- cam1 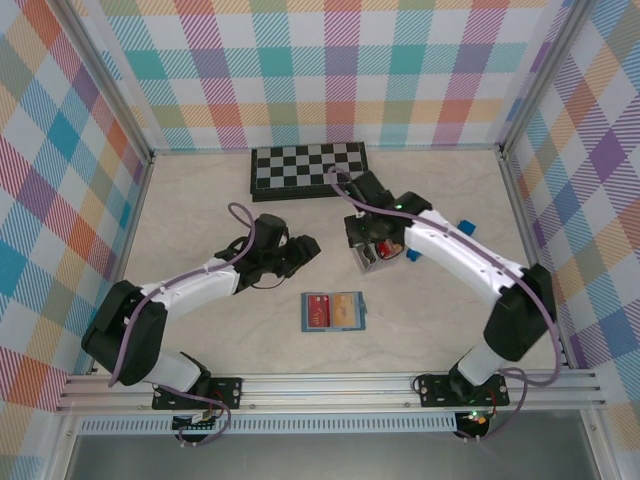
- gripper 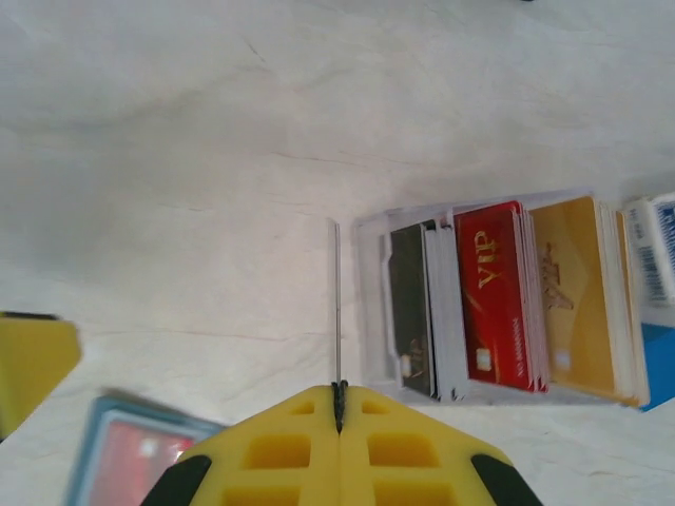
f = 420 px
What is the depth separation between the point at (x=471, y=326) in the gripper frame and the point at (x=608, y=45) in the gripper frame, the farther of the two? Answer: 48 millimeters
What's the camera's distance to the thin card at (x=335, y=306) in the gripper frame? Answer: 263 millimeters
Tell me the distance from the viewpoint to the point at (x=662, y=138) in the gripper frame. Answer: 260 millimeters
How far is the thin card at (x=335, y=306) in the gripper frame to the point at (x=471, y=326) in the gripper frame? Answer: 85 millimeters
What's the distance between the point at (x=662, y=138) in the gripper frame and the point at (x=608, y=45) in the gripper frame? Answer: 69 millimeters
